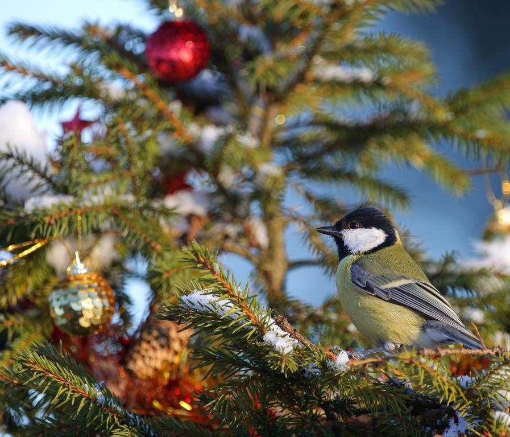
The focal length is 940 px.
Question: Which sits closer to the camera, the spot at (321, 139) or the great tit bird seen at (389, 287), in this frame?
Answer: the great tit bird seen at (389, 287)

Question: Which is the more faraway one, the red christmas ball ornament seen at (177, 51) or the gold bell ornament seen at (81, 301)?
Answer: the red christmas ball ornament

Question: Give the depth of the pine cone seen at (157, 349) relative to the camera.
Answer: approximately 72.6 cm

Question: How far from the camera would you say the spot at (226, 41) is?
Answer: approximately 88.4 cm

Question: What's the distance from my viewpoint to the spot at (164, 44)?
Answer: approximately 84.7 cm

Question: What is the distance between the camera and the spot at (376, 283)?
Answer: approximately 73.5 cm

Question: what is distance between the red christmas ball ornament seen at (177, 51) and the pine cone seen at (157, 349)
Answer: approximately 27.3 cm

